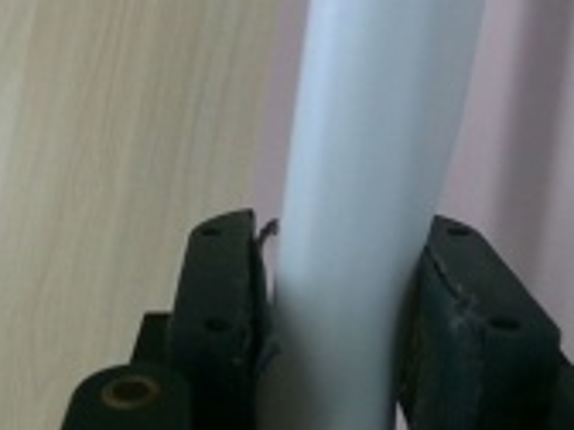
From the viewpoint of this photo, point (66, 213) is 38 centimeters away.
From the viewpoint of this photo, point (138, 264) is 36 centimeters away.
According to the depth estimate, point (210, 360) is 8 centimeters from the camera.
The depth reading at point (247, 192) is 35 centimeters.
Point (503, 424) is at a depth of 8 centimeters.
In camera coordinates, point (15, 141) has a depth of 39 centimeters.
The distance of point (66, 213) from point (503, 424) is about 33 centimeters.
